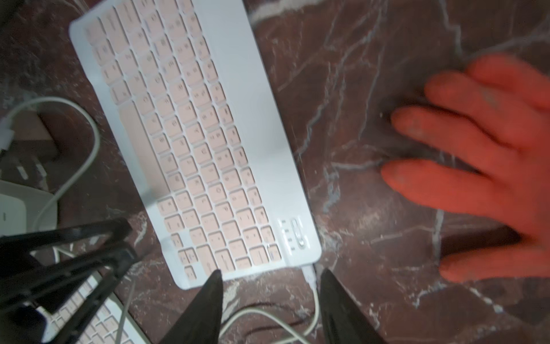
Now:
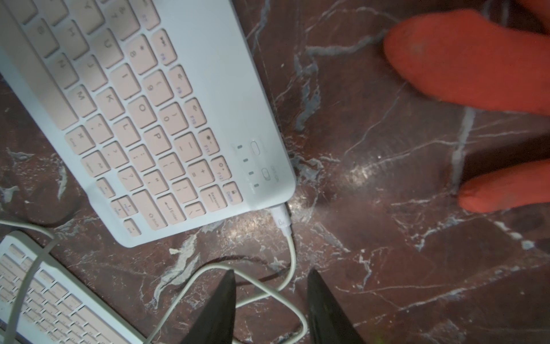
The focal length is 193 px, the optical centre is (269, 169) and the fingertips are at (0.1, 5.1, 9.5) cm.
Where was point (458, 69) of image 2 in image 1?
[426, 190]
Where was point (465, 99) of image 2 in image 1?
[434, 205]
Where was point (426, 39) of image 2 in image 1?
[406, 175]
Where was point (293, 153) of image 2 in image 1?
[320, 226]
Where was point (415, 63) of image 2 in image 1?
[400, 185]
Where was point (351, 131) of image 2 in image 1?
[361, 216]
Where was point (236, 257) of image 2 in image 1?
[269, 303]
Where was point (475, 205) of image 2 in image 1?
[449, 277]
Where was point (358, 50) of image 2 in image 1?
[365, 168]
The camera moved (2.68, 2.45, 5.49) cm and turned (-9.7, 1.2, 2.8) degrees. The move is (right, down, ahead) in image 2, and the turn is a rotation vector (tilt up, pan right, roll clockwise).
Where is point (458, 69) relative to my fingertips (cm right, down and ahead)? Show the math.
In image 1: (426, 190)
Lens distortion: small, but non-square pixels can throw off triangulation
Depth by eye ≈ 7.9 cm
Right of the camera ≈ 7.8 cm
Down from the camera ≈ -3.8 cm
From the fingertips = (right, down, depth) - fingertips = (7.8, -3.8, 7.9) - (0.1, 5.1, 9.5) = (7.7, -8.9, -1.6) cm
Between the fingers? no
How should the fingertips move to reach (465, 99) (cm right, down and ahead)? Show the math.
In image 1: (434, 205)
Lens distortion: small, but non-square pixels can throw off triangulation
Depth by eye ≈ 8.7 cm
Right of the camera ≈ 8.8 cm
Down from the camera ≈ -2.9 cm
From the fingertips = (right, down, depth) - fingertips = (8.8, -2.9, 8.7) - (0.1, 5.1, 9.5) = (8.7, -8.0, -0.8) cm
Between the fingers? no
